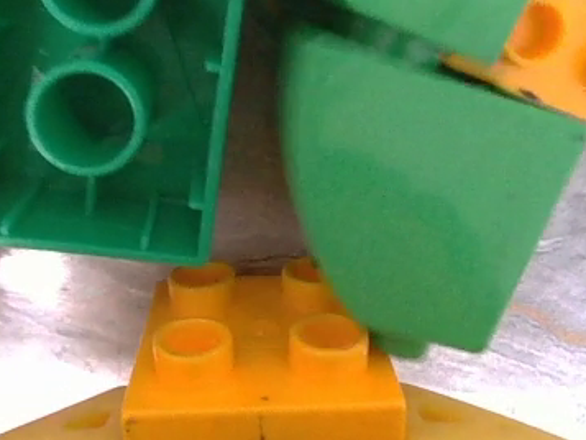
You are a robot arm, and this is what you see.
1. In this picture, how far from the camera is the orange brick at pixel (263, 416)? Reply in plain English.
2.7 inches, roughly.
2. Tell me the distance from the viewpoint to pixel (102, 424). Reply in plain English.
Estimated at 3.2 inches.
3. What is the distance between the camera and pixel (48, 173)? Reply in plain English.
That's 3.3 inches.
